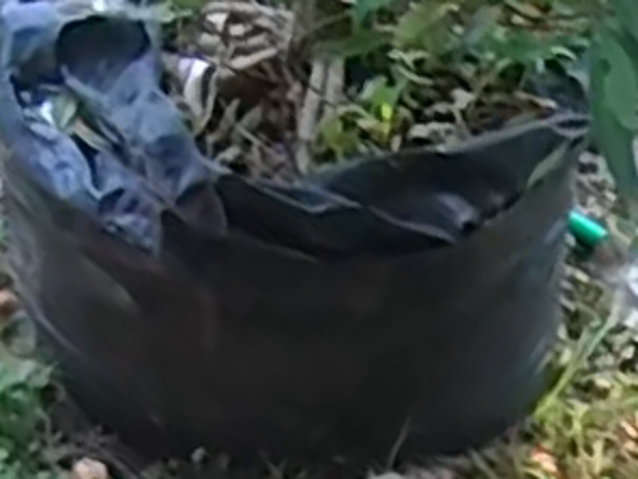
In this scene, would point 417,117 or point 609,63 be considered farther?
point 417,117

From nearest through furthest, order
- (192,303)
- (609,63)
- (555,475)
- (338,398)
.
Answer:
(609,63) < (192,303) < (338,398) < (555,475)

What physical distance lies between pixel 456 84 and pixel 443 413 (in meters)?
0.214

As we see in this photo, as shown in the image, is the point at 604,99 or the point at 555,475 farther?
the point at 555,475

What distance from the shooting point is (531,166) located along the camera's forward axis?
30.02 inches

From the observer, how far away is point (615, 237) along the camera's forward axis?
3.495 feet

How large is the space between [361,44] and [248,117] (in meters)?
0.087

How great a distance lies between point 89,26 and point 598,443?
1.455 ft

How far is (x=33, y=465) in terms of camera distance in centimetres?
82.0

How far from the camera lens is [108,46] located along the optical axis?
0.785 meters

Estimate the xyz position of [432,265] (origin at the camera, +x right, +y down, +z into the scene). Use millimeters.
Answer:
(68, 15, 769)

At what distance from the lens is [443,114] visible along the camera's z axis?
785 mm

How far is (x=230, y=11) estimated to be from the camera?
2.844 ft

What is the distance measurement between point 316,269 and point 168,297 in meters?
0.086

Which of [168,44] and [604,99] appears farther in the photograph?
[168,44]

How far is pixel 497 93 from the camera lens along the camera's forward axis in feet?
2.581

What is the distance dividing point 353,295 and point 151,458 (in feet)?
0.674

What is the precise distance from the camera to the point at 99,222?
0.701m

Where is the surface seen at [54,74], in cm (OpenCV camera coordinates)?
(-16.3, -10.2, 77.7)

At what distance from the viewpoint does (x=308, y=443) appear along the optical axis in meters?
0.802

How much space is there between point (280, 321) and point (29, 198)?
7.03 inches

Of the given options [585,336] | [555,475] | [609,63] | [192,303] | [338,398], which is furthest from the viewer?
[585,336]

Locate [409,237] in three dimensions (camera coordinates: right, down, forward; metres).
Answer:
(0.050, -0.001, 0.716)
